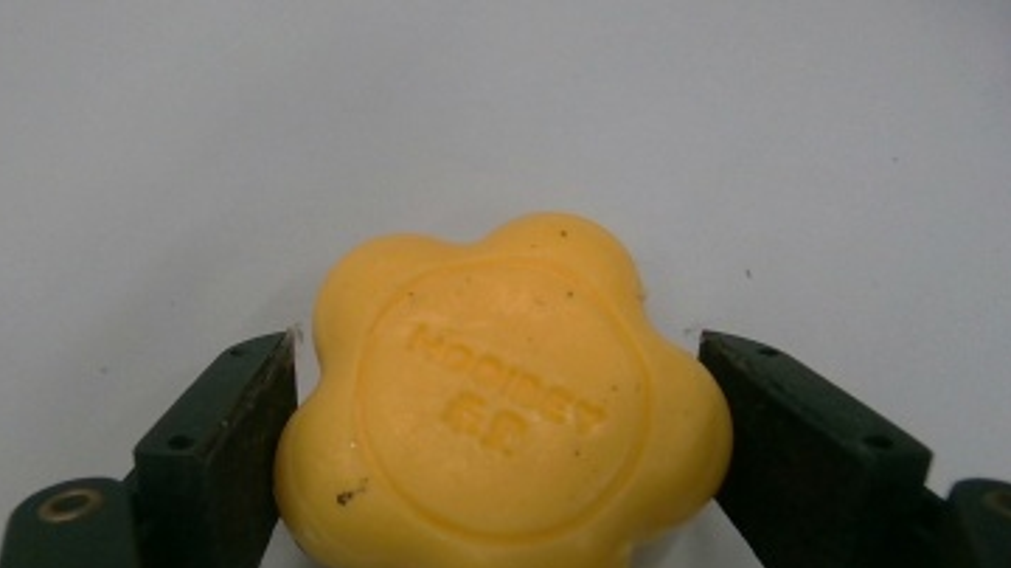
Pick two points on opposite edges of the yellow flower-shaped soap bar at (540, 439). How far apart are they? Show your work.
Actual span: about 5.1 cm
Edge pixels: (314, 312), (681, 519)
Span in the image = sqrt((681 - 314)^2 + (519 - 312)^2) = 421 px
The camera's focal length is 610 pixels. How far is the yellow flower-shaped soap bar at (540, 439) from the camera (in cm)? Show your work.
Distance from the camera = focal length * actual span / span in the image = 610 * 5.1 / 421 = 7.4 cm
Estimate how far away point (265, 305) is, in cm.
12.6
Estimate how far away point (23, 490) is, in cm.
11.4
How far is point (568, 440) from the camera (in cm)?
7.7
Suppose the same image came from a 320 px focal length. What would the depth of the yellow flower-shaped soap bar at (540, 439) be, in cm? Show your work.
Distance from the camera = focal length * actual span / span in the image = 320 * 5.1 / 421 = 3.9 cm
